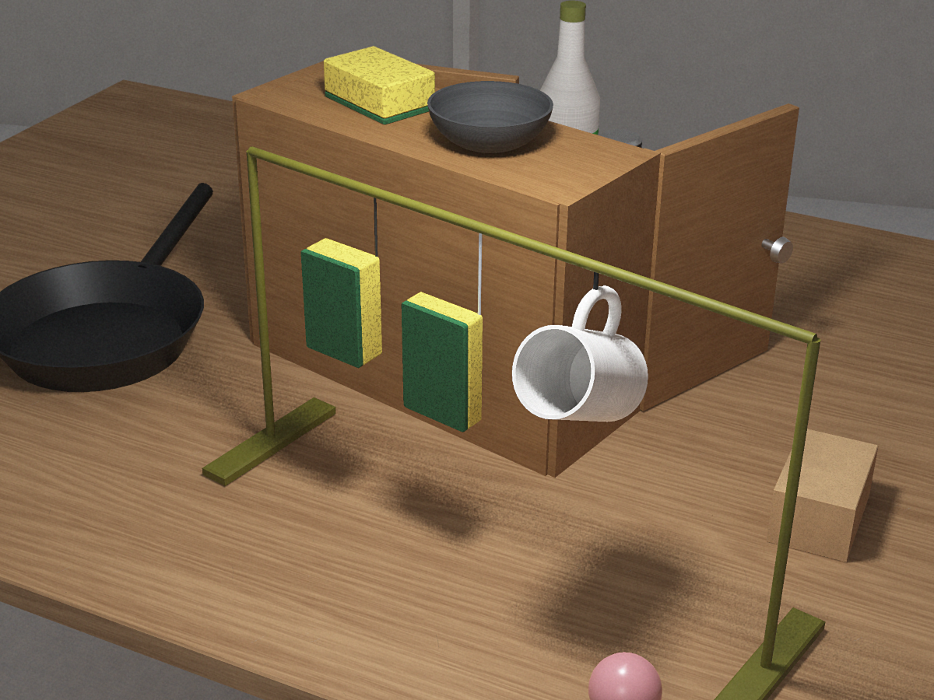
* **line length the mug located at x=567, y=371 to the sponge located at x=378, y=84:** 39 cm
* **distance between the pan located at x=103, y=316 and the spot at pixel x=746, y=602:** 81 cm
* **range to the sponge located at x=378, y=84:** 143 cm
* **distance between the spot at pixel x=322, y=34 and the spot at pixel x=84, y=281:** 224 cm
* **camera-nearest of the spot at pixel x=52, y=192 and the pan located at x=103, y=316:** the pan located at x=103, y=316
* **sensor-to-mug located at x=567, y=371 distance:** 121 cm
* **how much farther the spot at pixel x=322, y=34 is than the spot at pixel x=254, y=152:** 252 cm
* **the spot at pixel x=168, y=271 depth estimate:** 170 cm
